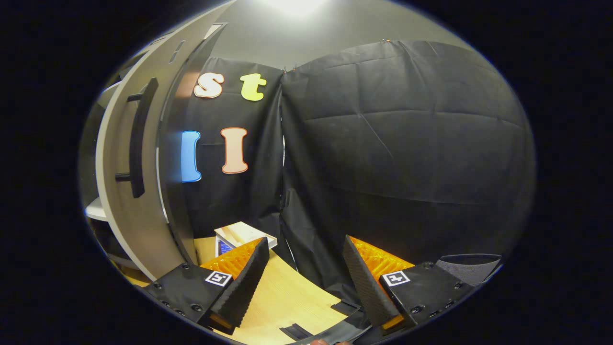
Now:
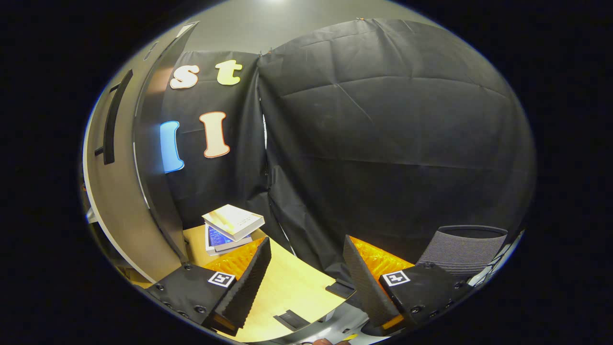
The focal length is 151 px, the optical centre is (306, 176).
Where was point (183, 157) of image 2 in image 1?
[201, 169]
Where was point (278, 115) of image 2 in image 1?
[298, 138]
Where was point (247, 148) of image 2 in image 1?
[264, 168]
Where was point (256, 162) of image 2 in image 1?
[272, 183]
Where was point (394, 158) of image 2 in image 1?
[408, 194]
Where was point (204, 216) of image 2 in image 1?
[216, 231]
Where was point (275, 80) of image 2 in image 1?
[299, 102]
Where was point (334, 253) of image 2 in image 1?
[338, 274]
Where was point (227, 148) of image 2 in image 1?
[245, 166]
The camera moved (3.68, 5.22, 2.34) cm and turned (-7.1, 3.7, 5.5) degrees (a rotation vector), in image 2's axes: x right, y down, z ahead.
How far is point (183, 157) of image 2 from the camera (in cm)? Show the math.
In image 1: (201, 169)
Lens distortion: too large to triangulate
Estimated depth ~ 60.0 cm
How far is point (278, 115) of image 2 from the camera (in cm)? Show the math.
In image 1: (298, 138)
Lens distortion: too large to triangulate
Estimated depth ~ 79.7 cm
